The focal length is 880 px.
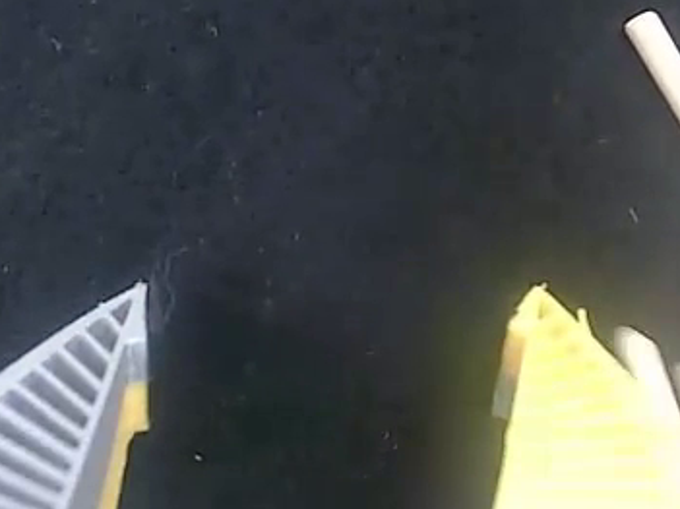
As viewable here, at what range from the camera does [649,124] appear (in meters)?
0.17

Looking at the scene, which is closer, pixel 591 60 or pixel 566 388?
pixel 566 388

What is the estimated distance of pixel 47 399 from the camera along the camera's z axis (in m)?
0.10

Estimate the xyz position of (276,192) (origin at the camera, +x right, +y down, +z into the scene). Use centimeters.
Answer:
(-1.1, -1.1, 15.3)

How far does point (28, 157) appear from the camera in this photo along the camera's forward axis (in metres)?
0.14

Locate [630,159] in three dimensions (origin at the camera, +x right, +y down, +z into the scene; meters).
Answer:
(0.055, -0.018, 0.174)

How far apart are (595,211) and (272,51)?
69mm

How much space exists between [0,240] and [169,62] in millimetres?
41

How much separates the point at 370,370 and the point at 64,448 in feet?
0.24

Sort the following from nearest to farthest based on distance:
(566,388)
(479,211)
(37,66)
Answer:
(566,388) < (37,66) < (479,211)

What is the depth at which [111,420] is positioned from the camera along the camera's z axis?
0.346 ft

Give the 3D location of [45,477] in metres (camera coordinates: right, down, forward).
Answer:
(-0.031, 0.023, 0.091)

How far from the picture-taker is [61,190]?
14.2cm

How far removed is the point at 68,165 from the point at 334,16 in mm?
53

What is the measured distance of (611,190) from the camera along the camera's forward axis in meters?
0.17

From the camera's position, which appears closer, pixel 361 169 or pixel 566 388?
pixel 566 388

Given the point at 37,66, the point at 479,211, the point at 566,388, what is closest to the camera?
the point at 566,388

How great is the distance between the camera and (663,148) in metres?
0.18

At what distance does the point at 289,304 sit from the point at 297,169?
0.078 feet

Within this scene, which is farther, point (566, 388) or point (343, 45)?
point (343, 45)

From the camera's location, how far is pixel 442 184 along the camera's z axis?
0.16 m

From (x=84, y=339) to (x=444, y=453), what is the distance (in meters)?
0.08

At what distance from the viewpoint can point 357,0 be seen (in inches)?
6.10
